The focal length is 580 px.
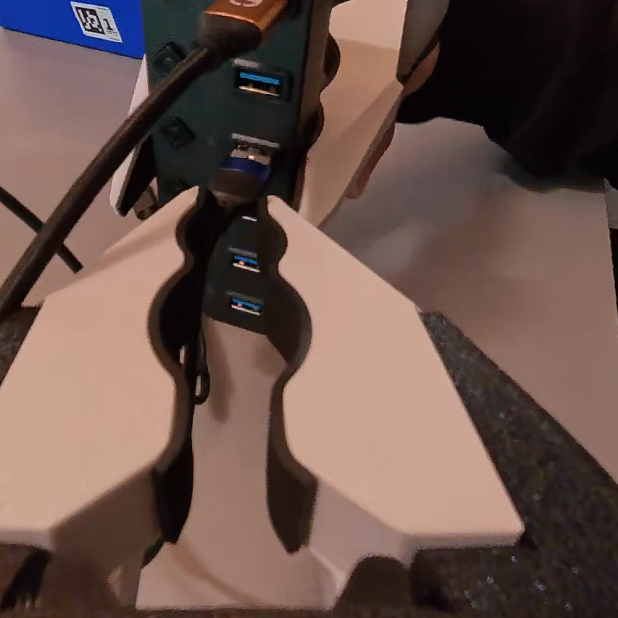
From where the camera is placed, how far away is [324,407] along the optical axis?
0.081 meters

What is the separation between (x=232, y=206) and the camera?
14.2 centimetres

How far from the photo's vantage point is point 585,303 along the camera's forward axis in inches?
11.94

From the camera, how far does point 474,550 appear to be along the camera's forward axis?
6.8cm
